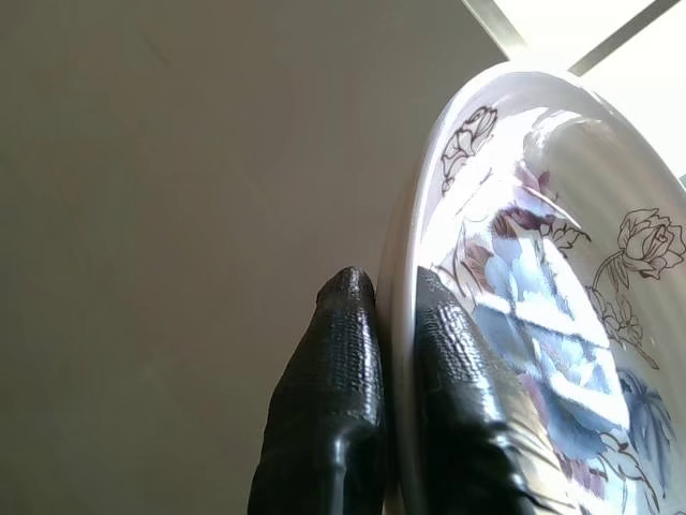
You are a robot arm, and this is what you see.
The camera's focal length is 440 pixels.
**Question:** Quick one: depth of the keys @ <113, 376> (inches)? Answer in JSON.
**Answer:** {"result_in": null}

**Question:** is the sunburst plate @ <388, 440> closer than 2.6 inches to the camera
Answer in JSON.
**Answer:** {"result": null}

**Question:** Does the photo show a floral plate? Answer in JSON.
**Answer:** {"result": true}

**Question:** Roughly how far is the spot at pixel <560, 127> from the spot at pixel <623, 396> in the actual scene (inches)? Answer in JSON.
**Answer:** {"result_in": 4.1}

